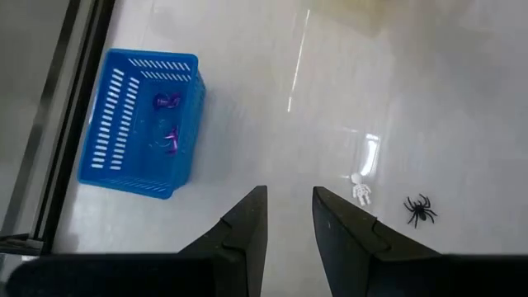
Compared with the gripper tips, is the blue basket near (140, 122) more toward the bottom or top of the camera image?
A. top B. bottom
A.
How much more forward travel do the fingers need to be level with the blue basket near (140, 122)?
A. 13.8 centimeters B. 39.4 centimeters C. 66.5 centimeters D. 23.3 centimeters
D.
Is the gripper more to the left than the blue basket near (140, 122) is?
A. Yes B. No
B.
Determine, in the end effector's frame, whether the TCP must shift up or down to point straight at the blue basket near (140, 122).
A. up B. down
B.
